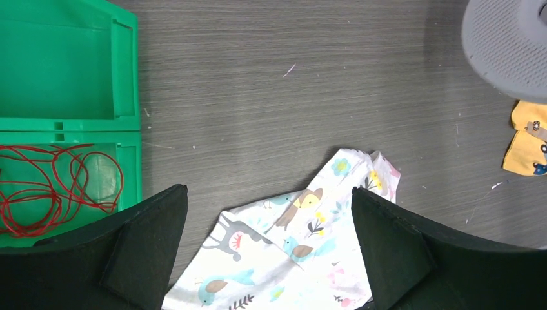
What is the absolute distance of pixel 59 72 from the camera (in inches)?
11.71

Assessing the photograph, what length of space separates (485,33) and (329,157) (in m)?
0.245

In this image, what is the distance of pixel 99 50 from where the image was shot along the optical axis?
1.001ft

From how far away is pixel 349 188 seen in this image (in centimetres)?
39.1

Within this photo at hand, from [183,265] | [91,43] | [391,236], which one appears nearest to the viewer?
[391,236]

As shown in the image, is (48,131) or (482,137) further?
(482,137)

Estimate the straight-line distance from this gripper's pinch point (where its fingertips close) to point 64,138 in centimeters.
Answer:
20.3

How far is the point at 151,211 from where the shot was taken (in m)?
0.103

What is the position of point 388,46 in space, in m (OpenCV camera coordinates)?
(0.171, -0.164, 0.411)

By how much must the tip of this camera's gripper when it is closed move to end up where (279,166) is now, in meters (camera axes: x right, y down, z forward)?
(0.011, -0.004, 0.235)

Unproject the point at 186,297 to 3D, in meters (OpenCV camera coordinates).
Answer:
(-0.112, 0.179, 0.354)

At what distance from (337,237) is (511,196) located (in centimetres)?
39.7

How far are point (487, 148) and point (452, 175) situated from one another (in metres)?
0.090

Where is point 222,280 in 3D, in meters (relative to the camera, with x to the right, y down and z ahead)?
(-0.069, 0.166, 0.374)

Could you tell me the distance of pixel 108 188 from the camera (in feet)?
1.064

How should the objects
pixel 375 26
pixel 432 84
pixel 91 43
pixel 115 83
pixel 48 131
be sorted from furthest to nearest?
pixel 432 84 → pixel 375 26 → pixel 91 43 → pixel 115 83 → pixel 48 131

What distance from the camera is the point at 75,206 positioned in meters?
0.315

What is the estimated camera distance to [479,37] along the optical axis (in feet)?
1.127

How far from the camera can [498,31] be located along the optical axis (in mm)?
329

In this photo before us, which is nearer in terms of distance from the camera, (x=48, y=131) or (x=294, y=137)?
(x=48, y=131)

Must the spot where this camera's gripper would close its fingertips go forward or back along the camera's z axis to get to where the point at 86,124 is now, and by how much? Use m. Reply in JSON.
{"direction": "forward", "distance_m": 0.096}

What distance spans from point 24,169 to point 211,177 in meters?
0.199

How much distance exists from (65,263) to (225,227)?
0.309 metres

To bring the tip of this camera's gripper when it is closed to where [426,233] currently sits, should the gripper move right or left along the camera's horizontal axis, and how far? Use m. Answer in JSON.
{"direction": "right", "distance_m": 0.047}

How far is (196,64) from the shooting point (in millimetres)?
338

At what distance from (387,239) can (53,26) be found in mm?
370

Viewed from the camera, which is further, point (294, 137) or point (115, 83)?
point (294, 137)
